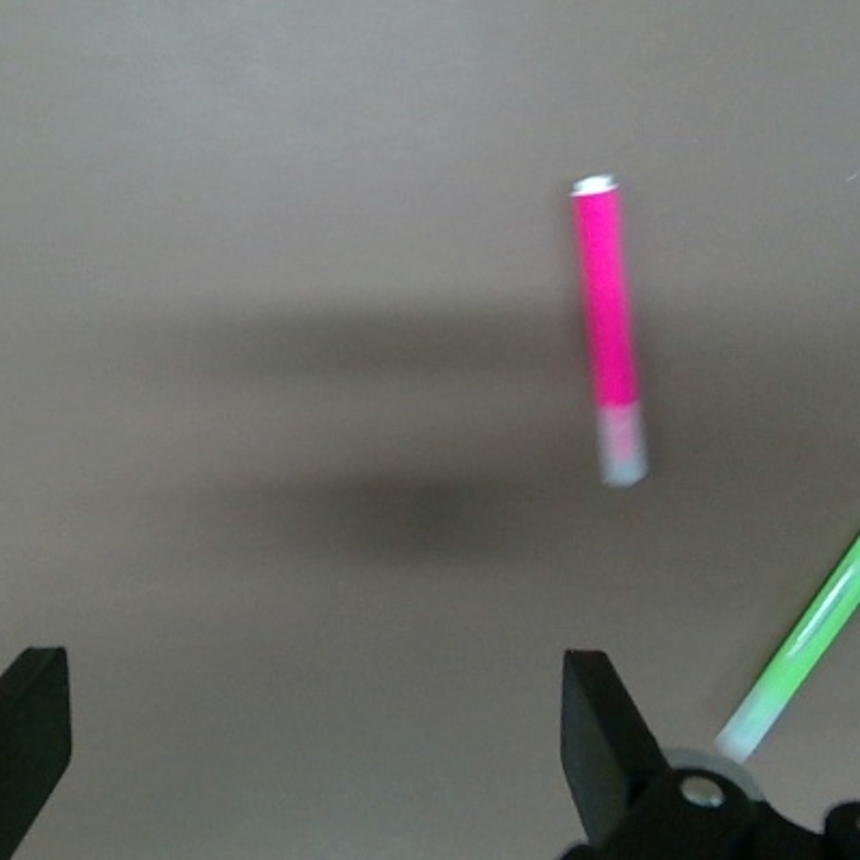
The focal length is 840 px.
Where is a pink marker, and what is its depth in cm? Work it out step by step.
Location: (595, 192)
Edge pixels: (593, 178), (625, 485)
Apparent size = √((625 − 593)² + (485 − 178)²) = 309 px
Actual size ≈ 13.6 cm
Distance = focal length × actual size / apparent size = 840 × 13.6 / 309 = 37.0 cm
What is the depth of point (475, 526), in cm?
37.9
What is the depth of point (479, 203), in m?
0.34
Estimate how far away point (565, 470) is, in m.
0.37
